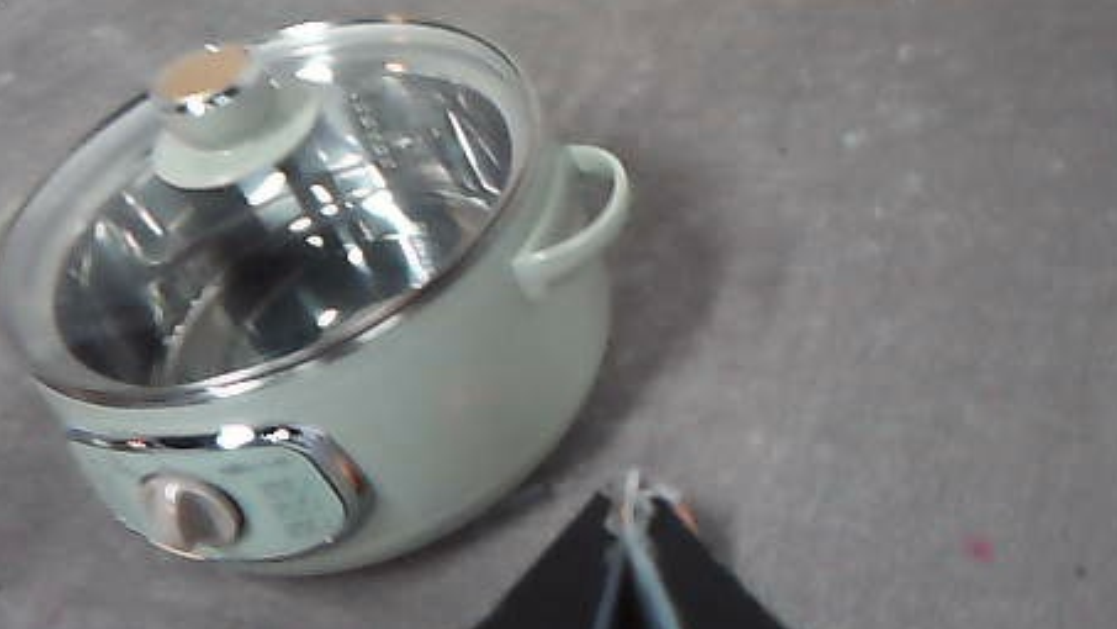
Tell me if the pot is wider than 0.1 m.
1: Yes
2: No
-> 1: Yes
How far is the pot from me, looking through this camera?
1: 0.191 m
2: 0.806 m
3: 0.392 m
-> 3: 0.392 m
